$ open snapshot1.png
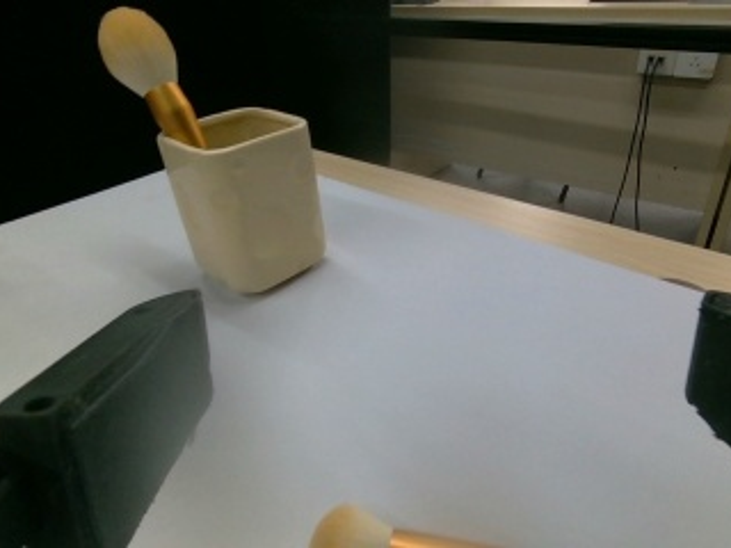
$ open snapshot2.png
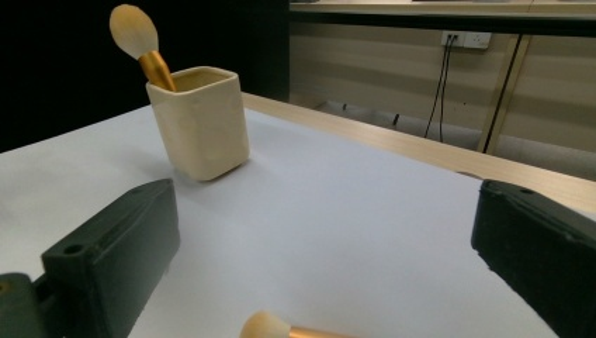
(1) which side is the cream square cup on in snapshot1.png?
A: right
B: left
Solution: B
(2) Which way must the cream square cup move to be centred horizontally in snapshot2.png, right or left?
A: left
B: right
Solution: B
